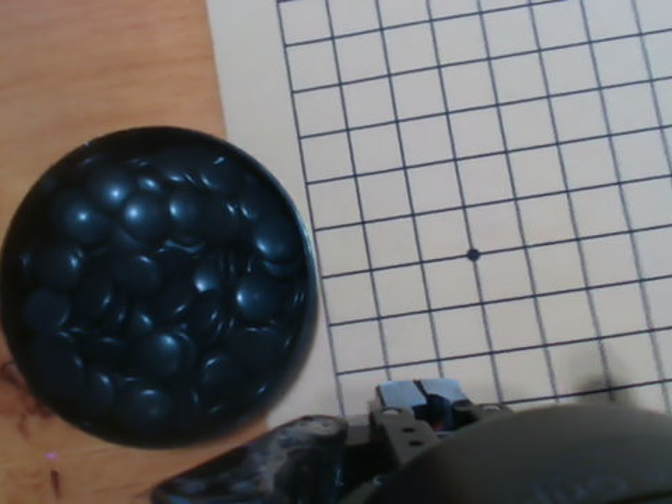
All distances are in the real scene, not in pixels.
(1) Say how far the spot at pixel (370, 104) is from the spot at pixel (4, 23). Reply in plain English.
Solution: A string stretched from the spot at pixel (370, 104) to the spot at pixel (4, 23) would measure 18.8 centimetres.
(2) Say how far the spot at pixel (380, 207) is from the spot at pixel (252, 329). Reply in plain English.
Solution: A string stretched from the spot at pixel (380, 207) to the spot at pixel (252, 329) would measure 8.6 centimetres.
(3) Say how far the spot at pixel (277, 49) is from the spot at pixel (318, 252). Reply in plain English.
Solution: A string stretched from the spot at pixel (277, 49) to the spot at pixel (318, 252) would measure 10.1 centimetres.
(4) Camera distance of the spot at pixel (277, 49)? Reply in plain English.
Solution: From the viewpoint of this photo, the spot at pixel (277, 49) is 30.8 centimetres away.
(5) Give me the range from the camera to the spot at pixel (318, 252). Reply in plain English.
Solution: The depth of the spot at pixel (318, 252) is 29.9 centimetres.
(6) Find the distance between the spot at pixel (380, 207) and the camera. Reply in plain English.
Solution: From the lens, the spot at pixel (380, 207) is about 30.0 centimetres away.
